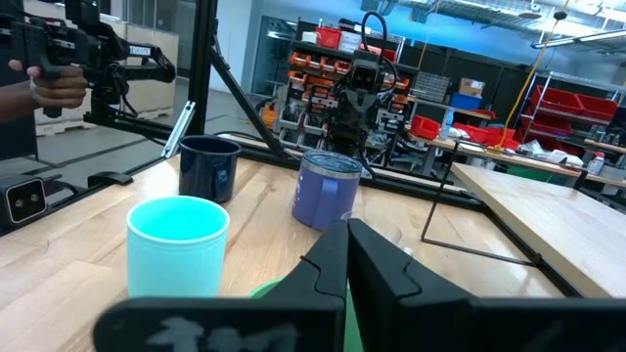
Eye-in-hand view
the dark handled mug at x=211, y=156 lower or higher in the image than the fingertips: higher
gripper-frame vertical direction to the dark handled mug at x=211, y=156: down
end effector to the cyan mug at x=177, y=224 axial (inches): 7.4
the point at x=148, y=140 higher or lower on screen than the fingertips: higher
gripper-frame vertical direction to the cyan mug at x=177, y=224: down
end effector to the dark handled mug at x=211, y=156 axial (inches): 14.1
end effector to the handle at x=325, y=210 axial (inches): 12.8
